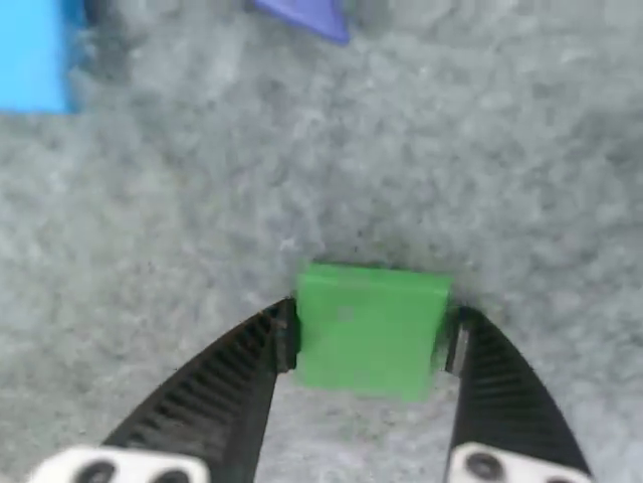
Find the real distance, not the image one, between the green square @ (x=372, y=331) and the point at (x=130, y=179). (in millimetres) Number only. 76
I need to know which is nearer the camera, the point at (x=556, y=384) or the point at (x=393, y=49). point at (x=393, y=49)
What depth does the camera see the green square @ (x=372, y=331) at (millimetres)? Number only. 125
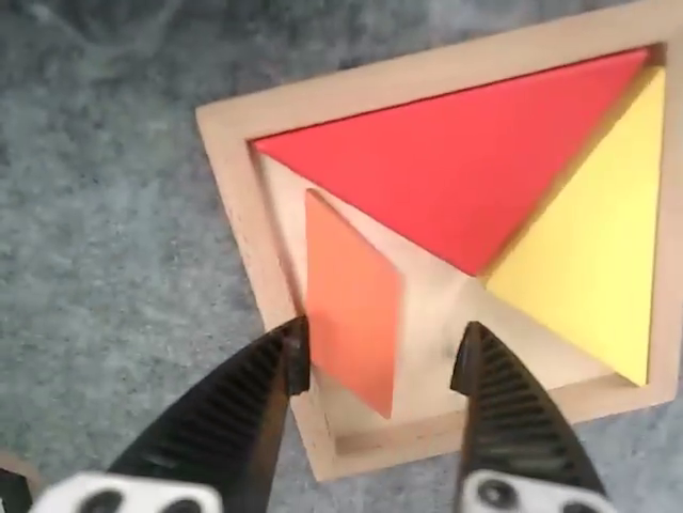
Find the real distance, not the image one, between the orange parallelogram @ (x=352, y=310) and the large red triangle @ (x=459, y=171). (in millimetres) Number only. 50
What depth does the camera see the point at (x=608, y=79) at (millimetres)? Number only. 123
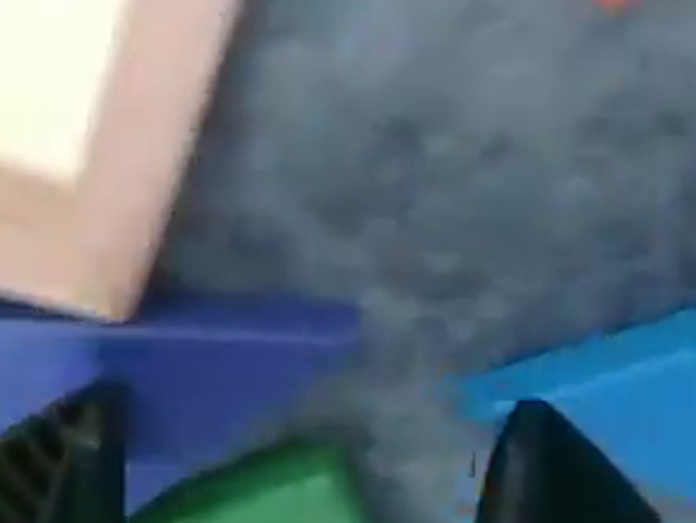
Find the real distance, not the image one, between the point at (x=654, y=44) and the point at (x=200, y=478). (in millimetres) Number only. 73
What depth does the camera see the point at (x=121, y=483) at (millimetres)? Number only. 113
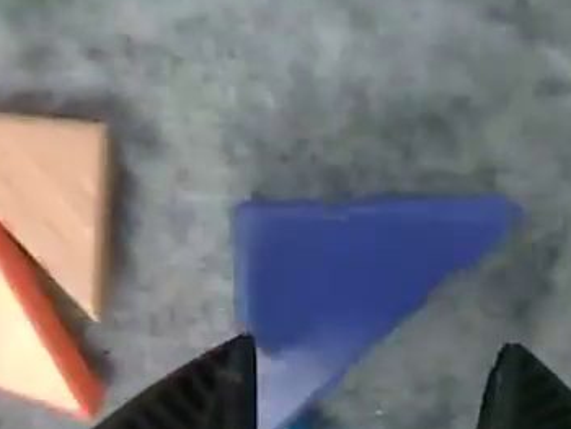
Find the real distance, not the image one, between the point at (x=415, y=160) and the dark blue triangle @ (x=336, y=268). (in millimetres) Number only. 23
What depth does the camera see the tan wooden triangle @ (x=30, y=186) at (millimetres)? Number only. 126
